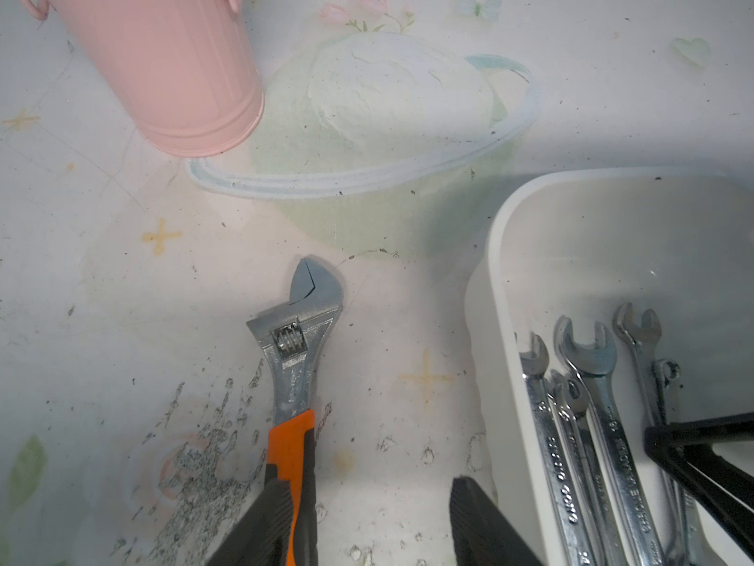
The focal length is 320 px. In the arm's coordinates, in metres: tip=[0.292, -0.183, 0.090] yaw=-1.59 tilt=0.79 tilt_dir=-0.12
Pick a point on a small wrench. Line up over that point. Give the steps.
Small wrench: pixel (592, 362)
Where the gripper would land: (355, 452)
Error right in the picture ≈ 0.144 m
Error up in the picture ≈ 0.047 m
Picture right, in the arm's axes = (cos(yaw), sin(yaw)) = (cos(-1.59), sin(-1.59)) = (-0.019, -1.000)
Picture up, in the arm's axes = (-sin(yaw), cos(yaw)) = (1.000, -0.019)
Move = error right × picture right + error up × picture up = 0.144 × (-0.019, -1.000) + 0.047 × (1.000, -0.019) = (0.044, -0.145) m
Goal = tip + move = (0.292, -0.183) + (0.044, -0.145) = (0.336, -0.328) m
Length of the move = √(0.044² + (-0.145)²) = 0.152 m
Lined up to begin with (within 0.02 m)? 0.152 ≥ 0.02, so no
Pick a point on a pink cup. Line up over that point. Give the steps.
Pink cup: pixel (168, 50)
Where the gripper would land: (355, 452)
Error right in the picture ≈ -0.101 m
Error up in the picture ≈ 0.184 m
Picture right, in the arm's axes = (cos(yaw), sin(yaw)) = (cos(-1.59), sin(-1.59)) = (-0.019, -1.000)
Picture up, in the arm's axes = (-sin(yaw), cos(yaw)) = (1.000, -0.019)
Move = error right × picture right + error up × picture up = -0.101 × (-0.019, -1.000) + 0.184 × (1.000, -0.019) = (0.186, 0.098) m
Goal = tip + move = (0.292, -0.183) + (0.186, 0.098) = (0.478, -0.085) m
Length of the move = √(0.186² + 0.098²) = 0.210 m
Lined up to begin with (within 0.02 m)? 0.210 ≥ 0.02, so no
